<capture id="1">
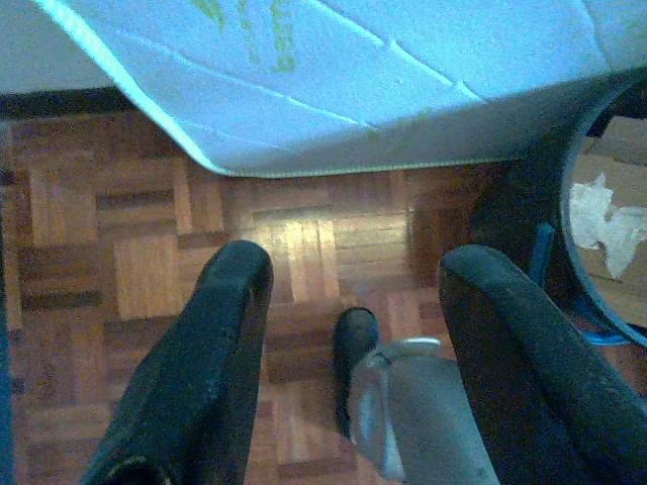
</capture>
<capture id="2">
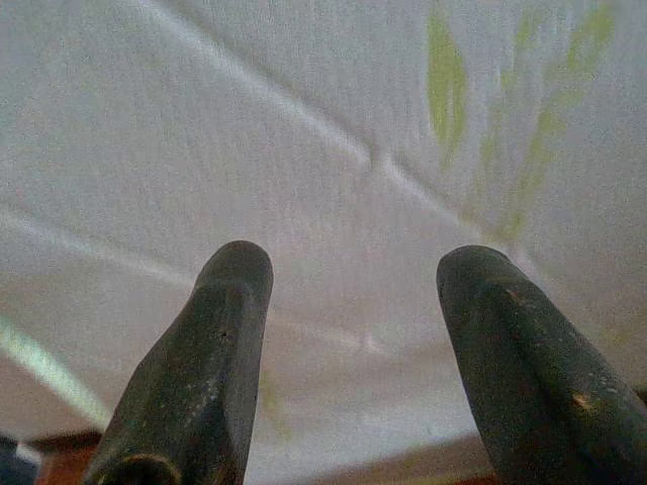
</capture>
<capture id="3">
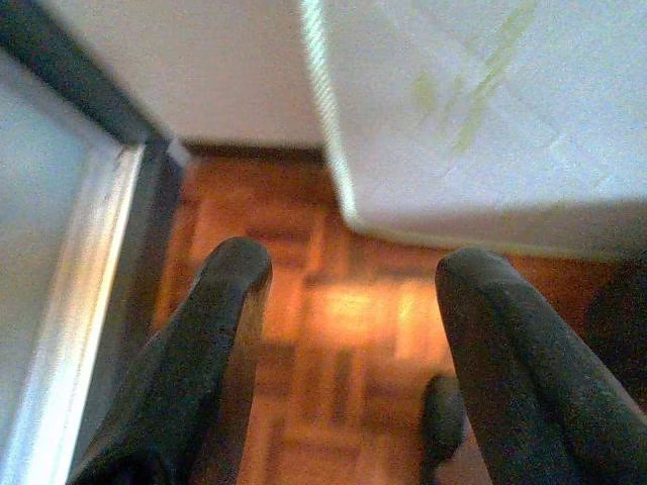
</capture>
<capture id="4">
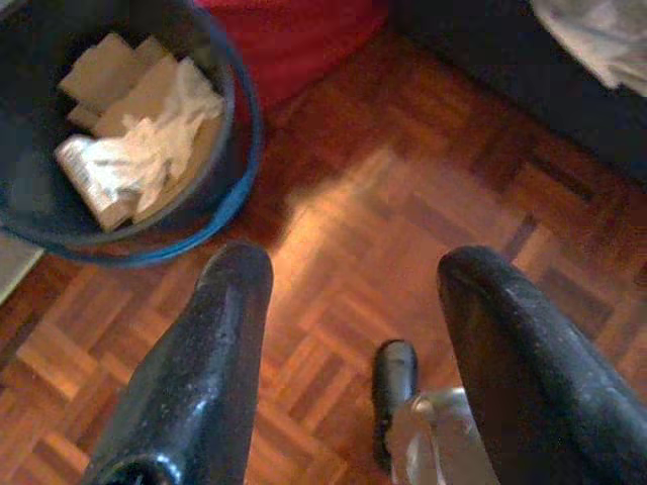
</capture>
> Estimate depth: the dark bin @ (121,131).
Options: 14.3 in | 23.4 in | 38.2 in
23.4 in
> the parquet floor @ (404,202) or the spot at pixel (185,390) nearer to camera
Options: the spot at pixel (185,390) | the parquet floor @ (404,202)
the spot at pixel (185,390)
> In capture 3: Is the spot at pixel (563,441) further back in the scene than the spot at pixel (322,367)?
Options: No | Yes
No
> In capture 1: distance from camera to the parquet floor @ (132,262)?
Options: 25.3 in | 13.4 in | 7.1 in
25.3 in
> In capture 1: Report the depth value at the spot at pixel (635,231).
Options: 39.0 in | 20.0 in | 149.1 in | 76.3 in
20.0 in
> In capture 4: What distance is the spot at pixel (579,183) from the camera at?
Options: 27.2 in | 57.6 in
27.2 in
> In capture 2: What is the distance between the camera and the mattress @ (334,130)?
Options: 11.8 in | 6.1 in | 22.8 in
6.1 in
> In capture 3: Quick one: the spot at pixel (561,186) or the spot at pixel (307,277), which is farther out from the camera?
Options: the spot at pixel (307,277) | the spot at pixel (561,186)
the spot at pixel (307,277)
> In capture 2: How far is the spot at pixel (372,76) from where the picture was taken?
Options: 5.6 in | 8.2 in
5.6 in
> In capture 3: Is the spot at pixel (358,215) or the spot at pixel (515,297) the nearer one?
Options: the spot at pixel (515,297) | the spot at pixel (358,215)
the spot at pixel (515,297)
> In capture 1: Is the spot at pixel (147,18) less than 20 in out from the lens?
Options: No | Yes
Yes
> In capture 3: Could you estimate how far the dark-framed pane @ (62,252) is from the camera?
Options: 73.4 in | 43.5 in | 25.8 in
25.8 in
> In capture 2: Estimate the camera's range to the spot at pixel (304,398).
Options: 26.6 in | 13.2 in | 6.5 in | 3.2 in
13.2 in
